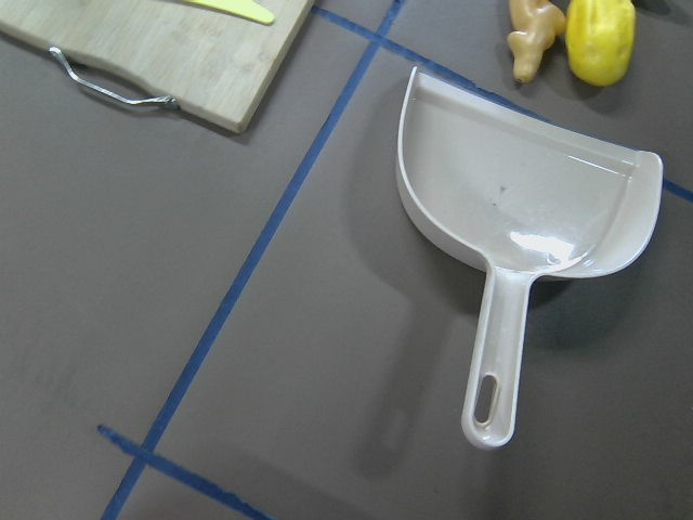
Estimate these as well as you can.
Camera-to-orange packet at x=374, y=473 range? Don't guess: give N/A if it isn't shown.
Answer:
N/A
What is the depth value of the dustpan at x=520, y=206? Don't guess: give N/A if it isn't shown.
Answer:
Depth: 0.439 metres.
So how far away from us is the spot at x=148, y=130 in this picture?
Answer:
Roughly 0.423 metres from the viewpoint.
